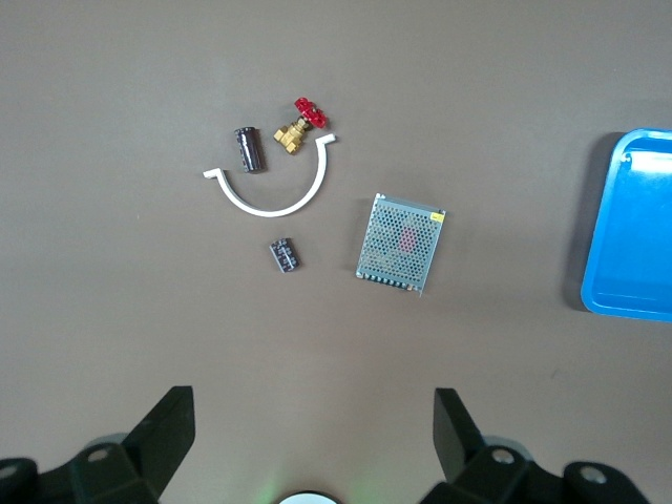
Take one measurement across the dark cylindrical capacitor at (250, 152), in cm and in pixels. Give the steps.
Real span ≈ 6.2 cm
Opposite edges: (244, 127), (255, 171)
Span in pixels = √((255 - 244)² + (171 - 127)²) = 45 px
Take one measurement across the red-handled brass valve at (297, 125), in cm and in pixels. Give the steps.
Real span ≈ 7.2 cm
Opposite edges: (280, 143), (316, 107)
Span in pixels = √((316 - 280)² + (143 - 107)²) = 51 px
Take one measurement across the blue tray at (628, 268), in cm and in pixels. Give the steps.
Real span ≈ 25.9 cm
Opposite edges: (626, 134), (626, 316)
Span in pixels = 316 - 134 = 182 px
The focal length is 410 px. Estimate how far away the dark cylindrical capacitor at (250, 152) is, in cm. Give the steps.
Depth = focal length × real span / span in pixels = 410 × 6.2 / 45 = 56.5 cm
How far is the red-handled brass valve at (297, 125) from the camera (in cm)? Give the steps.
Depth = focal length × real span / span in pixels = 410 × 7.2 / 51 = 57.9 cm
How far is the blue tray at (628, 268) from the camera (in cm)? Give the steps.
Depth = focal length × real span / span in pixels = 410 × 25.9 / 182 = 58.3 cm
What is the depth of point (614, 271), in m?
0.609
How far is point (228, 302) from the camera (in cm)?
65.4
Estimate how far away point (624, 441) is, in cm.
66.3
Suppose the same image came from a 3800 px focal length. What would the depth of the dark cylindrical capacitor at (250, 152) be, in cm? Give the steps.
Depth = focal length × real span / span in pixels = 3800 × 6.2 / 45 = 523.6 cm
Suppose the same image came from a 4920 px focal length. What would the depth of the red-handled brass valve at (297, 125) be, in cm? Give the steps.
Depth = focal length × real span / span in pixels = 4920 × 7.2 / 51 = 694.6 cm
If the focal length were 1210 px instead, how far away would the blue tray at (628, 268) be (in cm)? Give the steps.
Depth = focal length × real span / span in pixels = 1210 × 25.9 / 182 = 172.2 cm
